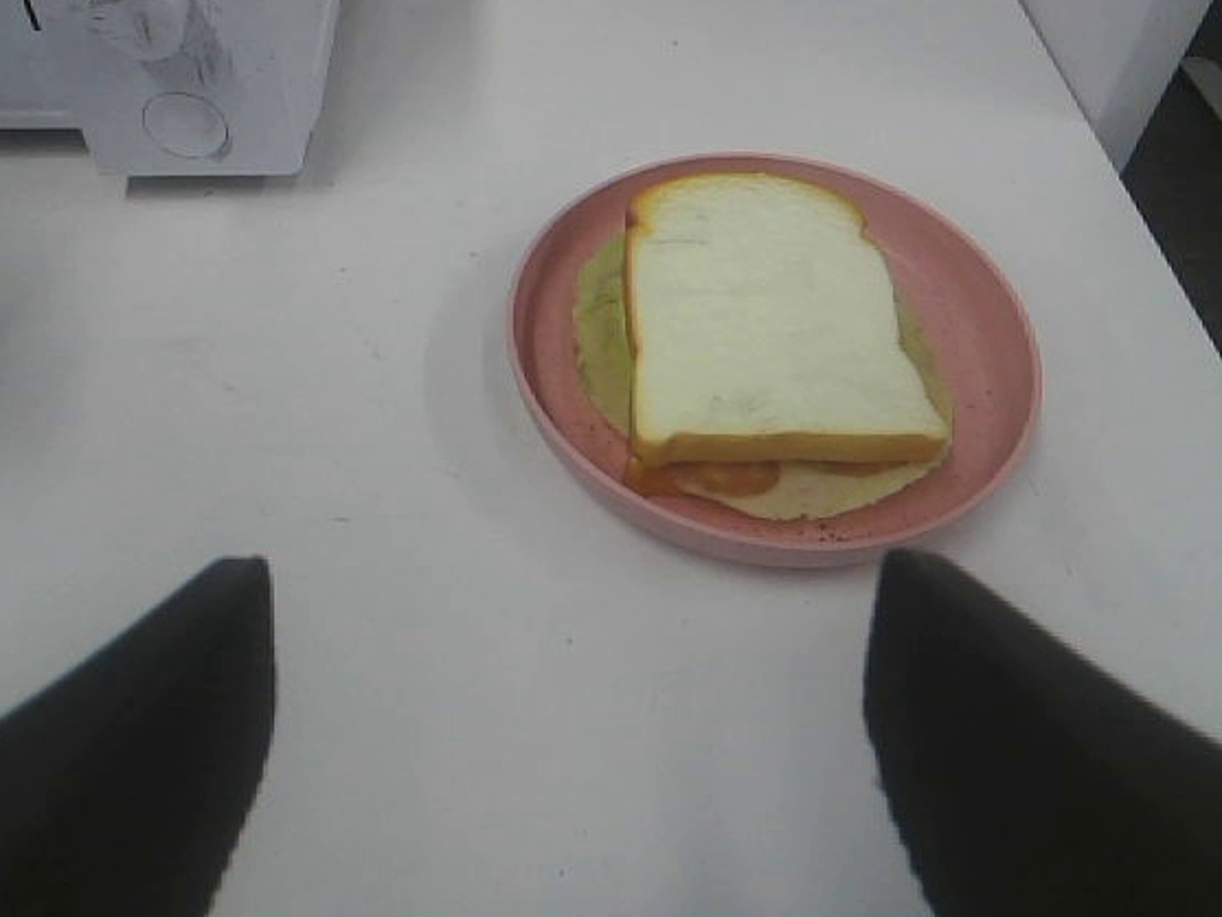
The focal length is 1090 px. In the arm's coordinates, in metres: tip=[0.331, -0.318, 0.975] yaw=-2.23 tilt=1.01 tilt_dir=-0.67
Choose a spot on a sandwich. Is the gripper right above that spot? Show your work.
Sandwich: pixel (760, 314)
Where the gripper would land: below the picture
Error right in the picture ≈ 0.082 m
Error up in the picture ≈ 0.210 m
Picture right, in the arm's axes = (cos(yaw), sin(yaw)) = (cos(-2.23), sin(-2.23)) = (-0.612, -0.790)
Picture up, in the arm's axes = (-sin(yaw), cos(yaw)) = (0.790, -0.612)
Move = error right × picture right + error up × picture up = 0.082 × (-0.612, -0.790) + 0.210 × (0.790, -0.612) = (0.116, -0.193) m
New position = tip + move = (0.331, -0.318) + (0.116, -0.193) = (0.447, -0.511) m
Distance to move = √(0.116² + (-0.193)²) = 0.225 m
Lined up (within 0.02 m)? 0.225 ≥ 0.02, so no
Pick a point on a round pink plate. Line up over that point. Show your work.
Round pink plate: pixel (979, 334)
Where the gripper would land: below the picture
Error right in the picture ≈ 0.181 m
Error up in the picture ≈ 0.230 m
Picture right, in the arm's axes = (cos(yaw), sin(yaw)) = (cos(-2.23), sin(-2.23)) = (-0.612, -0.790)
Picture up, in the arm's axes = (-sin(yaw), cos(yaw)) = (0.790, -0.612)
Move = error right × picture right + error up × picture up = 0.181 × (-0.612, -0.790) + 0.230 × (0.790, -0.612) = (0.071, -0.284) m
New position = tip + move = (0.331, -0.318) + (0.071, -0.284) = (0.402, -0.602) m
Distance to move = √(0.071² + (-0.284)²) = 0.293 m
Lined up before the move (within 0.02 m)? 0.293 ≥ 0.02, so no
